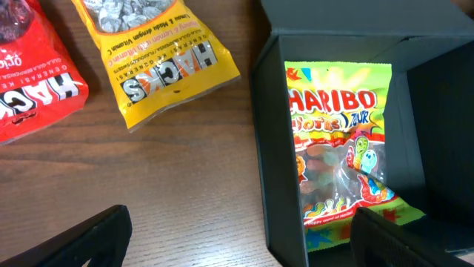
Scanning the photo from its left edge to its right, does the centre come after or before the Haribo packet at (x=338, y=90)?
before
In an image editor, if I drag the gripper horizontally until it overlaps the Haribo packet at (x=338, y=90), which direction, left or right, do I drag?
right
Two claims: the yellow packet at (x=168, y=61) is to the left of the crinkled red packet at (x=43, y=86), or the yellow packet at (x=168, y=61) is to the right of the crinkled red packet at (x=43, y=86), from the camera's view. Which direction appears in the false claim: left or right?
left
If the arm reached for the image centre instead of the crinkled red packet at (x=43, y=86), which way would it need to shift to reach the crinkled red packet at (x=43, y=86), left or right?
left
